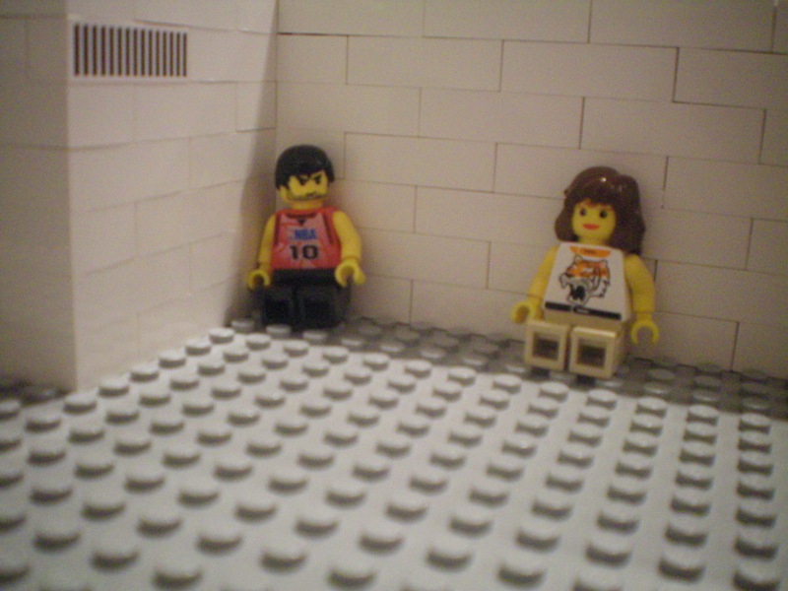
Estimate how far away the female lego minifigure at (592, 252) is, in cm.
15.6
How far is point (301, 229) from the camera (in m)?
0.167
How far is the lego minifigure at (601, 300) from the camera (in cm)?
15.6
